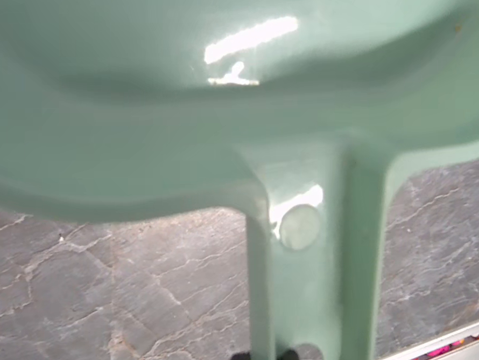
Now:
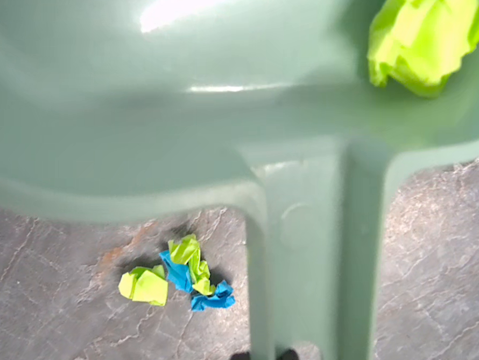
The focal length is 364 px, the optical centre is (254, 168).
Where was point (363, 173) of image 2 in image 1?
moved
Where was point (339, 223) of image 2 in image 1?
moved
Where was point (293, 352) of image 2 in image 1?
on the gripper
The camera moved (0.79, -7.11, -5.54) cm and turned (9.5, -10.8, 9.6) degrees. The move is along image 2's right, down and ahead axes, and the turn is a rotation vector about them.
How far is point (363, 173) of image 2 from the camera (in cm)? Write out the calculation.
Same point in image 1: it moved, so can't triangulate
Estimated depth ≈ 7.4 cm
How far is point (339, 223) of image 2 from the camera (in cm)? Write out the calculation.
Same point in image 1: it moved, so can't triangulate
Estimated depth ≈ 8.0 cm
